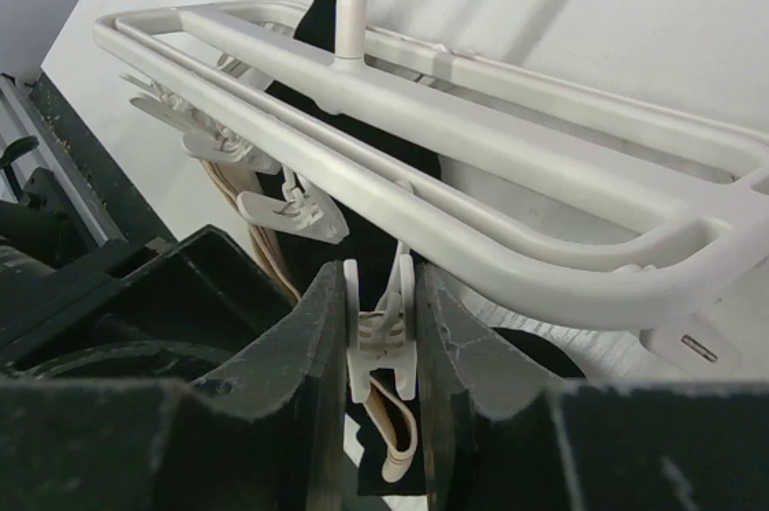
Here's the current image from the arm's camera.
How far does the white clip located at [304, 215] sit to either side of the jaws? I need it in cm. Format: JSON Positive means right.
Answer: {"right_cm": -3.4}
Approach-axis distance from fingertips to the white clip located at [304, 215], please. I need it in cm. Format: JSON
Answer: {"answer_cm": 7.4}
